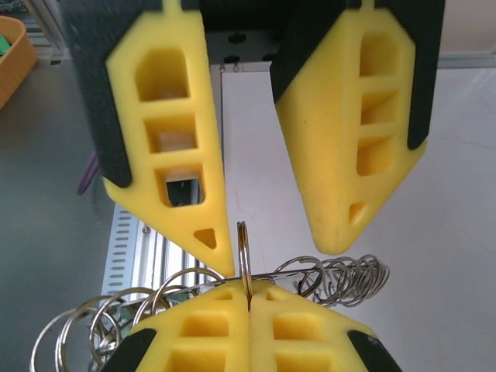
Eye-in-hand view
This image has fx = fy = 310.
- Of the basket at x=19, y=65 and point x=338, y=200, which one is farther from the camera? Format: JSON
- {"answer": "basket at x=19, y=65"}
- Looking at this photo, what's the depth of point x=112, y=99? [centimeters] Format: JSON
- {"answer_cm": 6.1}
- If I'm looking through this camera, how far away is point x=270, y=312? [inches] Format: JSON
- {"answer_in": 2.8}
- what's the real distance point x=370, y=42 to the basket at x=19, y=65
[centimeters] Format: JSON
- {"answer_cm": 70.4}
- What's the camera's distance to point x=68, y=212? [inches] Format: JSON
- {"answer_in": 18.5}
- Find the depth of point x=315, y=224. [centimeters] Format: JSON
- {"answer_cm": 9.3}
